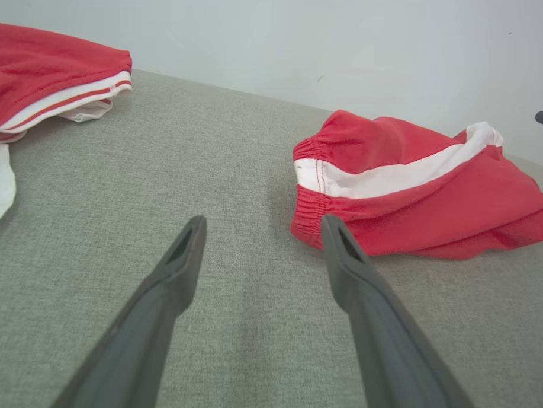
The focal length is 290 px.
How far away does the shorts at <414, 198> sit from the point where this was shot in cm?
approx. 19.2 cm
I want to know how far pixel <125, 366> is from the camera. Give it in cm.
approx. 5.5 cm
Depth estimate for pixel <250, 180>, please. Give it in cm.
approx. 22.5 cm
